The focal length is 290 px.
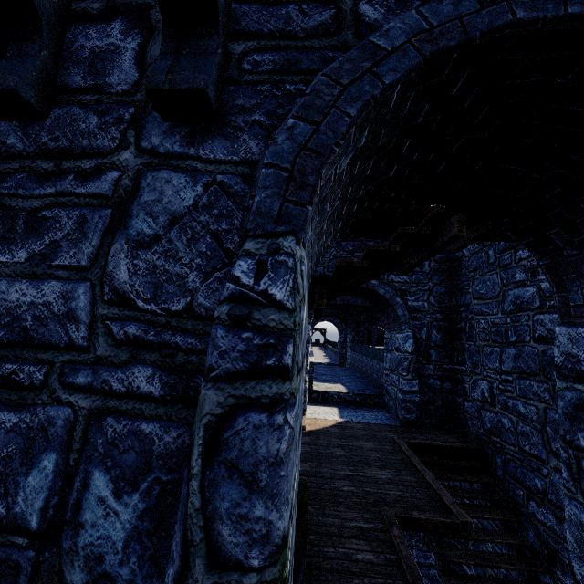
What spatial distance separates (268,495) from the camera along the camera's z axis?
113 cm

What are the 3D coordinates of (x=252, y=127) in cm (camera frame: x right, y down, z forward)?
(-21, -89, 158)

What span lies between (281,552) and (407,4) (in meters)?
2.78

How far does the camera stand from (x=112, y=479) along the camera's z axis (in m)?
1.35

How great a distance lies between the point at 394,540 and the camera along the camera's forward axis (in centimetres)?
357

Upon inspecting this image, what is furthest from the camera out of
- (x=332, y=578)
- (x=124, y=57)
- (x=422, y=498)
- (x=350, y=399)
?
(x=350, y=399)

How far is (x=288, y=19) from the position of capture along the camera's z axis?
1.67 metres

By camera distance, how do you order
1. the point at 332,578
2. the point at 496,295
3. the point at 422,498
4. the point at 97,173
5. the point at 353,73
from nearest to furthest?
the point at 353,73, the point at 97,173, the point at 332,578, the point at 422,498, the point at 496,295

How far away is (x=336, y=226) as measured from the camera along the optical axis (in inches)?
117

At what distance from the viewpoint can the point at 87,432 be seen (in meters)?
1.39

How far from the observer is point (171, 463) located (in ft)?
4.42

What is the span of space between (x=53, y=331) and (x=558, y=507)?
7.59m

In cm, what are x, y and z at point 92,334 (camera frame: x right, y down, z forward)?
(-100, 21, 146)

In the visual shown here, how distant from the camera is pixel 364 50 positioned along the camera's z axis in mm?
1503

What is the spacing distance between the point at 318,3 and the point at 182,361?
2.12 meters

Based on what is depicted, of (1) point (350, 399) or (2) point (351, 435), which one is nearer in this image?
(2) point (351, 435)

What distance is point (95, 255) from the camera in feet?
5.01

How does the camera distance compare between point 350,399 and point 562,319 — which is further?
point 350,399

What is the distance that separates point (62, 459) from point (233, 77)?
7.05 feet

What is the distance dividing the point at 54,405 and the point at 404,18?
2.63 meters

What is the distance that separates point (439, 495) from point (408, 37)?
5.83 m

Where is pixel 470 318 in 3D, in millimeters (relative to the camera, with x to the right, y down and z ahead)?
(4945, 746, 8094)

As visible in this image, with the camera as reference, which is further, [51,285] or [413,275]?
[413,275]
